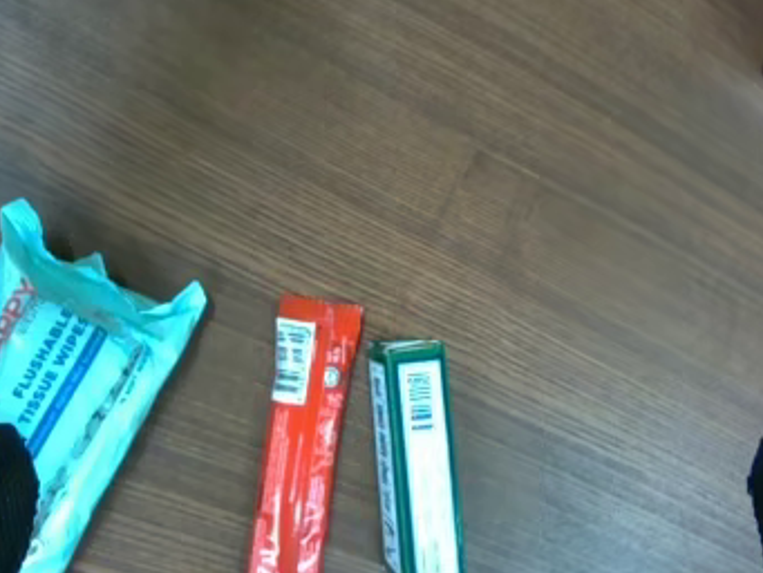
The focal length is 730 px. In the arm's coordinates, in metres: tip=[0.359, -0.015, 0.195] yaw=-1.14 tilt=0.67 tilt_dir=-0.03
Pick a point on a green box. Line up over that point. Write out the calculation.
Green box: at (424, 538)
Spot straight below the gripper: (222, 355)
Gap right in the image: about 0.073 m
Gap up in the image: about -0.067 m
Image right, in the arm's axes = (cos(yaw), sin(yaw)) = (cos(-1.14), sin(-1.14)) = (0.418, -0.909)
Image up, in the arm's axes = (-sin(yaw), cos(yaw)) = (0.909, 0.418)
Move = gap right * image right + gap up * image up = 0.073 * (0.418, -0.909) + (-0.067) * (0.909, 0.418) = (-0.030, -0.094) m
Target = tip + move = (0.359, -0.015) + (-0.030, -0.094) = (0.329, -0.109) m
Distance to move = sqrt((-0.030)^2 + (-0.094)^2) = 0.099 m
Lined up already (within 0.02 m)? 0.099 >= 0.02, so no
